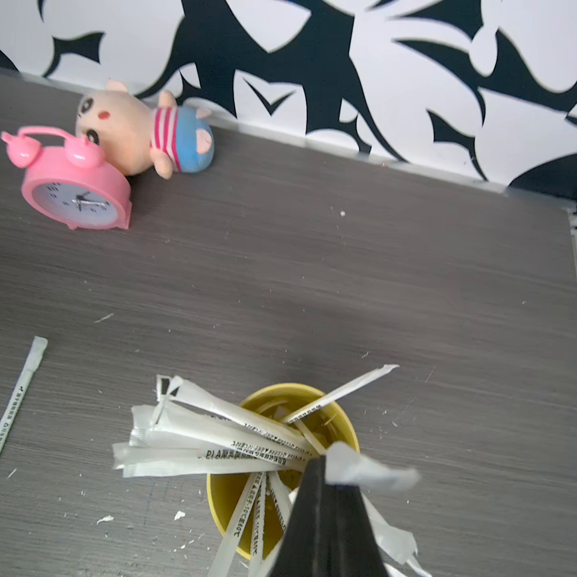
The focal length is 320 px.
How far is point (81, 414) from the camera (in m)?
0.37
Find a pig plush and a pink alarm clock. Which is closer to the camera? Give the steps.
Pig plush: at (145, 137), depth: about 42.4 cm
Pink alarm clock: at (75, 187), depth: about 37.9 cm
Compare the depths: 37.9 < 42.4
Closer to the camera: pink alarm clock
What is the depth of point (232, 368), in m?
0.41
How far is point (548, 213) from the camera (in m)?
0.56
